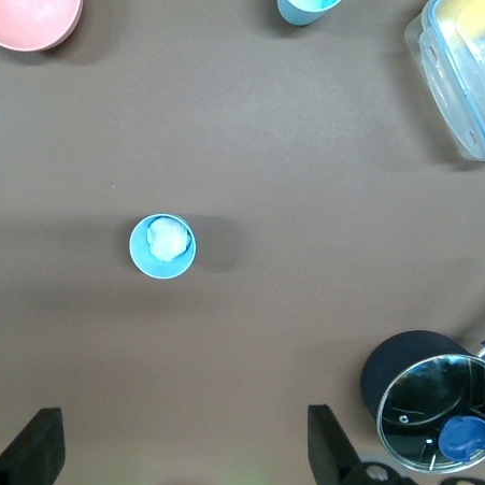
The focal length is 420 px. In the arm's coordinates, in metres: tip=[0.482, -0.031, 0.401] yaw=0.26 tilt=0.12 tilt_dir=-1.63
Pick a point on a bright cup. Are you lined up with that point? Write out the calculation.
Bright cup: pixel (158, 269)
Spot straight below the gripper: (214, 235)
Offset right in the image ~ -0.072 m
Offset up in the image ~ -0.039 m
Image right, in the arm's axes = (cos(yaw), sin(yaw)) = (cos(0.26), sin(0.26)) = (0.966, 0.257)
Image up, in the arm's axes = (-sin(yaw), cos(yaw)) = (-0.257, 0.966)
Move = offset right * image right + offset up * image up = -0.072 * (0.966, 0.257) + (-0.039) * (-0.257, 0.966) = (-0.060, -0.056) m
Target = tip + move = (0.482, -0.031) + (-0.060, -0.056) = (0.422, -0.087) m
Distance to move = sqrt((-0.060)**2 + (-0.056)**2) = 0.082 m
Lined up (within 0.02 m)? 0.082 >= 0.02, so no
